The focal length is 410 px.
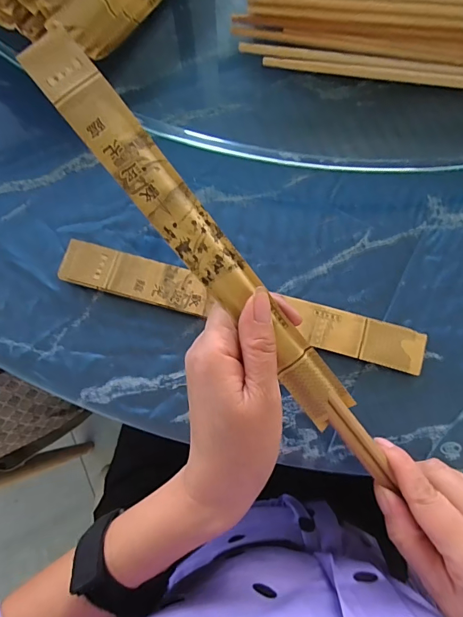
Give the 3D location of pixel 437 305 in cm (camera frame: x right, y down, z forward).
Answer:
(15.8, -0.3, 31.6)

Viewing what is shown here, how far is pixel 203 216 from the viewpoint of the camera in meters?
0.230

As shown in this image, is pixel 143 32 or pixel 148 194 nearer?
pixel 148 194

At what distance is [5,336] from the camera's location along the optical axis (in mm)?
309

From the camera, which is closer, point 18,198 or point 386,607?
point 386,607

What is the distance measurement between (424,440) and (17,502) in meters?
0.981

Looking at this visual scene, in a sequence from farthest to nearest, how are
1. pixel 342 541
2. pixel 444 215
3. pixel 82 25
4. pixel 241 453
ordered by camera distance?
pixel 342 541 > pixel 444 215 > pixel 82 25 > pixel 241 453

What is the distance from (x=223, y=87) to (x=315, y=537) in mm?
411

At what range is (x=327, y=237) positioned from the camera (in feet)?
1.082

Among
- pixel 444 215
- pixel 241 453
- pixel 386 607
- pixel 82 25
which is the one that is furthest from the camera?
pixel 444 215

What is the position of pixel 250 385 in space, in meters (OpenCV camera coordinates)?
(0.010, 0.041, 0.220)

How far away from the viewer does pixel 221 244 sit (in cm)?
23.1

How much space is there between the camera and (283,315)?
238 millimetres

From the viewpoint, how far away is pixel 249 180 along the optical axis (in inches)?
13.48

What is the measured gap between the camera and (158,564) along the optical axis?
235 millimetres

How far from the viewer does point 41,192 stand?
337mm

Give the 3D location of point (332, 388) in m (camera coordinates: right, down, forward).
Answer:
(0.060, 0.047, 0.244)

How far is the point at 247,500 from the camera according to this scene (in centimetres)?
22.7

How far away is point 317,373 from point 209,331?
0.069 m

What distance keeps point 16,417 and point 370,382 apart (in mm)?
462

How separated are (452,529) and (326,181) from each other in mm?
257

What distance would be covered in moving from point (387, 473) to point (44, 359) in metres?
0.249

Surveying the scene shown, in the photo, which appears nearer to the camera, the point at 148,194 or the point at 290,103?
the point at 148,194
